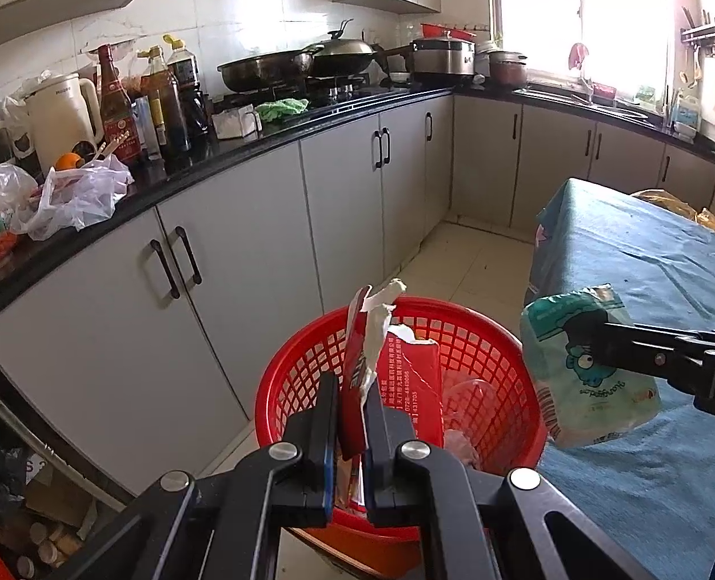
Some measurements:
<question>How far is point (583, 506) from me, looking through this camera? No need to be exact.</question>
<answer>Roughly 15 cm from the viewpoint.</answer>
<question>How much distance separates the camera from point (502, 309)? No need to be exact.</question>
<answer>Estimated at 134 cm.</answer>
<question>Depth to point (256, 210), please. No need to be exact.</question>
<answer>Roughly 74 cm.</answer>
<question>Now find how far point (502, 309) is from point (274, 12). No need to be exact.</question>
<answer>My estimate is 157 cm.</answer>
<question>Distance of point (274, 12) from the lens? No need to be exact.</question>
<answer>Point (274, 12) sits about 110 cm away.</answer>
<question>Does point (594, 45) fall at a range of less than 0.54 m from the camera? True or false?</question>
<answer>False</answer>
